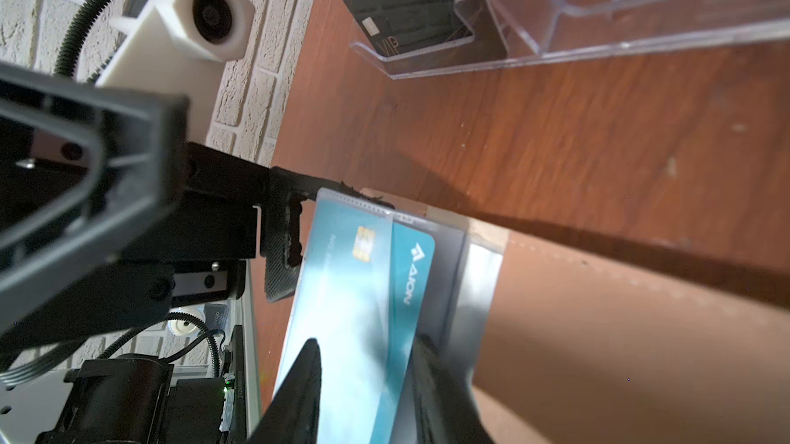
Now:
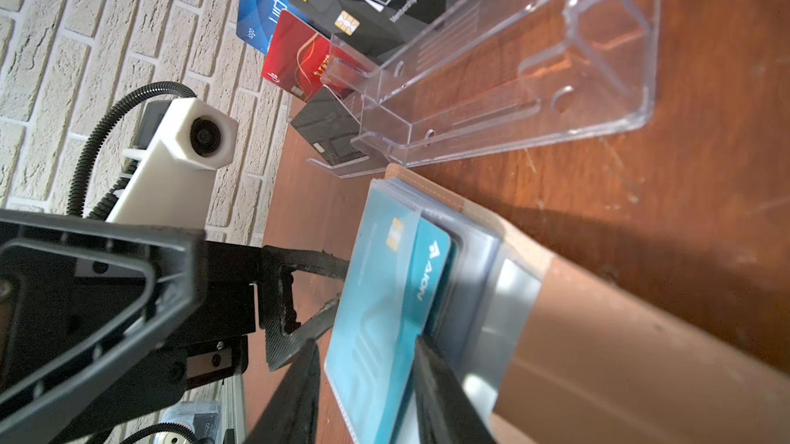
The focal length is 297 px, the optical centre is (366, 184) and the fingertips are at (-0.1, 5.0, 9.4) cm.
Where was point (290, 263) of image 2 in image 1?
[302, 191]
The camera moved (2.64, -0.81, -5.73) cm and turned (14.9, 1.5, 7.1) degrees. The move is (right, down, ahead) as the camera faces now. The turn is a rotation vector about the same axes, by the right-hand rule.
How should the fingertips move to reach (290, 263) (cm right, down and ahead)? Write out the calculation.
Same point in image 1: (302, 191)
Lens distortion: small
Without the rotation = (302, 191) rotated by (-14.9, -1.5, -7.1) degrees = (297, 280)
Disparity in y = 280 − 263 = 17 px
Pixels from centre = 280 − 184 = 96 px
Depth = (focal length × move down − pixels from centre × move ahead) / disparity = (297 × (-0.81) − 96 × (-5.73)) / 17 = (-240.57 − (-550.08)) / 17 = 309.51 / 17 = 18.2 cm
Right of the camera ≈ -4.6 cm
Down from the camera ≈ 4.6 cm
From the fingertips = (right, down, depth) − fingertips = (-4.6, 4.6, 18.2) − (-0.1, 5.0, 9.4) = (-4.5, -0.4, 8.8) cm
If I closed now, would that point be between the fingertips? no
